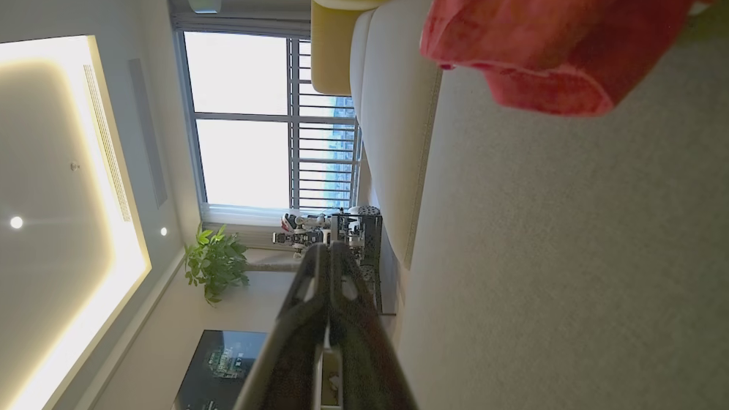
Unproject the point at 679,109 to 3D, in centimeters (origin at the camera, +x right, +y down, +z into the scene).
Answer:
(10.5, -3.2, 13.1)

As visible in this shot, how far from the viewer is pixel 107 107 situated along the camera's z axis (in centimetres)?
266.1

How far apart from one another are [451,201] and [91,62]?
10.629ft

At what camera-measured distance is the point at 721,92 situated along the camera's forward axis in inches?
4.65

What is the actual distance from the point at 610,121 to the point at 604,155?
14mm

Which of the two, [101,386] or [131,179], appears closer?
[101,386]

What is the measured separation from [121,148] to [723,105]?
11.814ft

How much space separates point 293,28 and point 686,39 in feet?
12.696

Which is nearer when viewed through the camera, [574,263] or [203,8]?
[574,263]

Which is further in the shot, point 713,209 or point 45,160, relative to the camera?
point 45,160

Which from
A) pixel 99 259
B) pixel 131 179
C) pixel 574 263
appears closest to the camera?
pixel 574 263

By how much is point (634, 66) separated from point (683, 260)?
68mm

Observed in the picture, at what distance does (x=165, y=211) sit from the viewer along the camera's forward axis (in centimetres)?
386.0

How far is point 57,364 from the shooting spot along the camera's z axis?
2.230 meters

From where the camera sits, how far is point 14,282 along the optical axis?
6.249 ft

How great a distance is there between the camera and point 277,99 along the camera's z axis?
405.8 centimetres

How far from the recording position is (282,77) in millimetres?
3954

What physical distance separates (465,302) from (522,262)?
0.268ft

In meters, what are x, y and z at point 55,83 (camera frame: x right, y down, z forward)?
(-2.073, -0.826, 2.222)

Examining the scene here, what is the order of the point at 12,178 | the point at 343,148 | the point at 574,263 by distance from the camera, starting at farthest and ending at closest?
the point at 343,148
the point at 12,178
the point at 574,263

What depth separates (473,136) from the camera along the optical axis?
28.3 centimetres

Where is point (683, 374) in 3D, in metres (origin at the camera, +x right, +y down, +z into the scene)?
(0.108, 0.058, 0.127)

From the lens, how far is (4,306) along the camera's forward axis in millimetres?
1832
